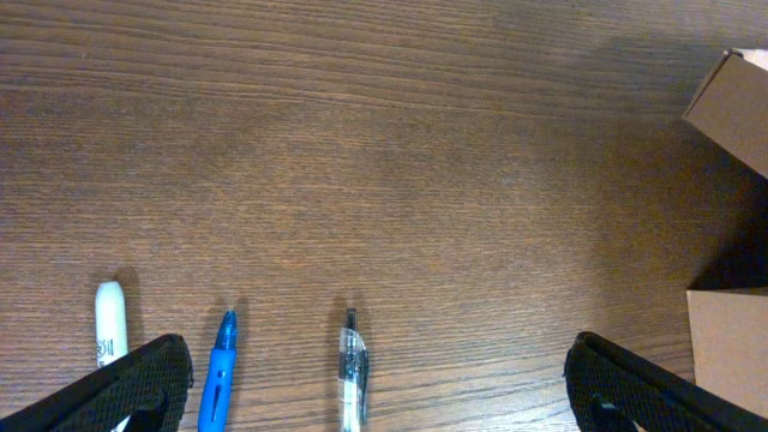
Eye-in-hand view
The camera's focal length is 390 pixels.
Question: If a spotlight crossed the photo starting at the left edge, would it light the blue pen located at x=214, y=403 after or before lighting the centre?
Answer: Before

Question: If the gripper is at the image centre, which way, left or right, must it move in the image to reach the blue pen located at x=214, y=403?
Answer: Left

